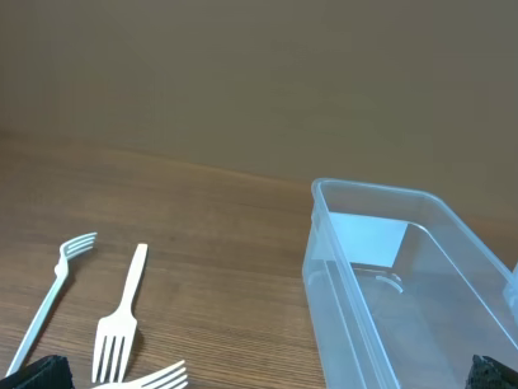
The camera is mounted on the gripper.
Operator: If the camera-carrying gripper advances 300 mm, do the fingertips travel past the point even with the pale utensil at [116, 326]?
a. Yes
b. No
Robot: a
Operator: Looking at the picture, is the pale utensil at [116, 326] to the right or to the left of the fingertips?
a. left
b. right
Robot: a
